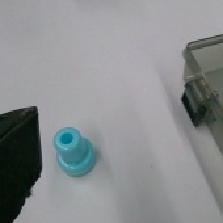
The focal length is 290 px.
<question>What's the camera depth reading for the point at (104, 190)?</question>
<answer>The camera is 20.6 cm from the point at (104, 190).</answer>
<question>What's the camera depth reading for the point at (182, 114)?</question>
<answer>The camera is 22.9 cm from the point at (182, 114).</answer>
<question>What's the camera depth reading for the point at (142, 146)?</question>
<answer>The camera is 21.9 cm from the point at (142, 146).</answer>
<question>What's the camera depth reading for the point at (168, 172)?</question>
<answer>The camera is 20.7 cm from the point at (168, 172).</answer>
